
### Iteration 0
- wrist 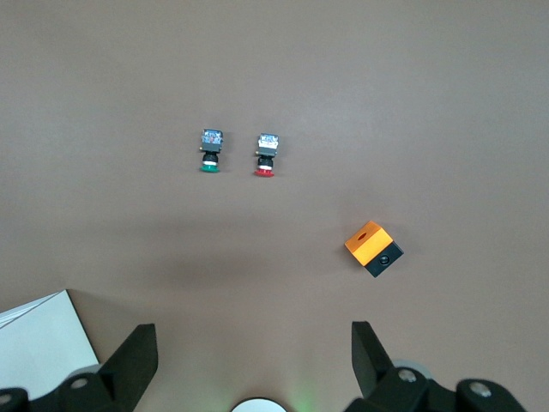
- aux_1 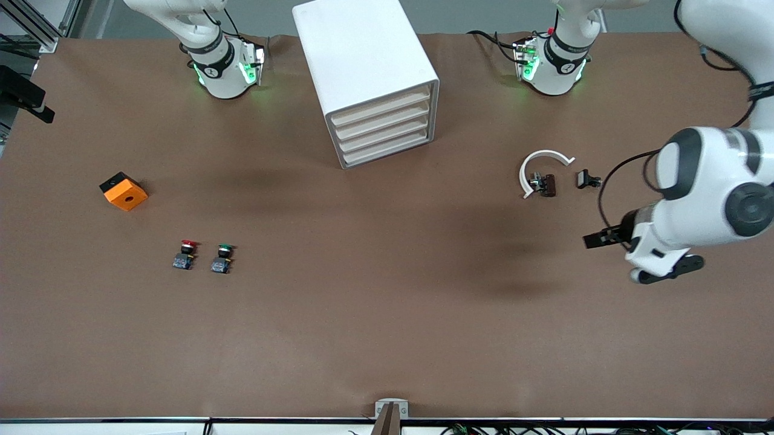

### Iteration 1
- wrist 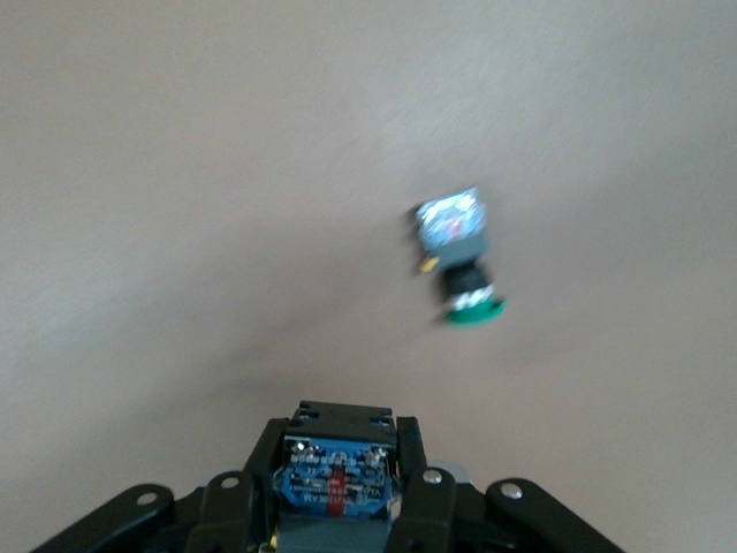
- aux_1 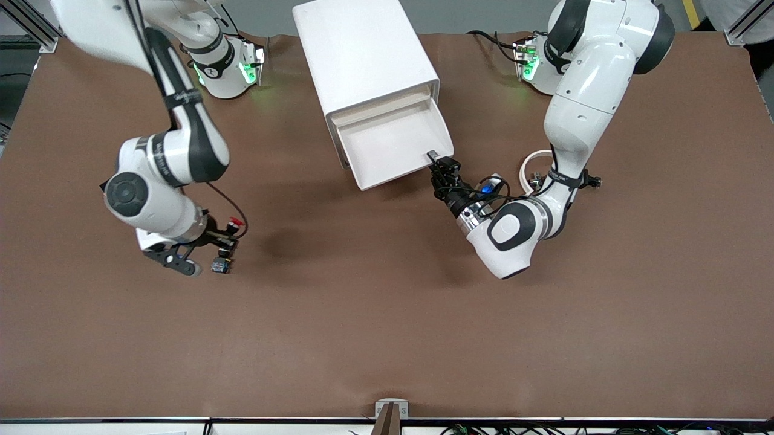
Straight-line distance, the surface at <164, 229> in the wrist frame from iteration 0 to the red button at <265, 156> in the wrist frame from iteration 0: 10.0 in.
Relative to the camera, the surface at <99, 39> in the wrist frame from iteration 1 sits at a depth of 10.2 in.
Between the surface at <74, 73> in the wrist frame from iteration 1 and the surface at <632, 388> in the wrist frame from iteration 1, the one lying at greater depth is the surface at <632, 388> in the wrist frame from iteration 1.
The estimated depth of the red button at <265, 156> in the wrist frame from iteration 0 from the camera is 25.1 in.
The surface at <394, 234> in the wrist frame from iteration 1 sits 11.2 in from the camera.
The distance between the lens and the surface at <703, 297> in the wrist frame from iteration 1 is 11.7 in.
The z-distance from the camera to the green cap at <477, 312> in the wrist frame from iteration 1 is 10.5 in.
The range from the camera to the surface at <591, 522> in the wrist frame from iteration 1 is 13.0 in.
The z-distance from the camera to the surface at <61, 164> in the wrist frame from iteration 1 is 10.7 in.
